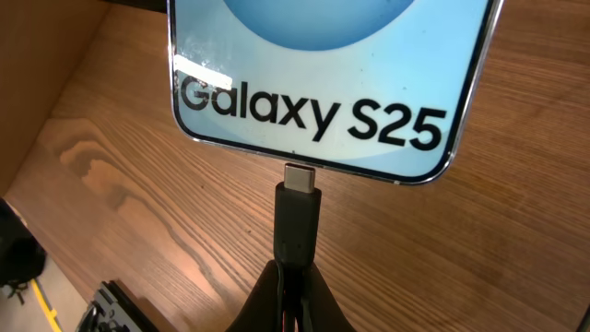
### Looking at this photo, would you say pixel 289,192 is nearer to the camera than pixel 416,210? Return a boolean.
True

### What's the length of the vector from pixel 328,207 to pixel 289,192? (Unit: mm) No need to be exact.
About 281 millimeters, straight-line.

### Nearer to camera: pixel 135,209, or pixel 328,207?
Pixel 328,207 is the nearer one.

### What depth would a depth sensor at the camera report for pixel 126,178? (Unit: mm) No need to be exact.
Roughly 503 millimeters from the viewpoint.

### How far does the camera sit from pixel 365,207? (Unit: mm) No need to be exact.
Its depth is about 340 millimeters.

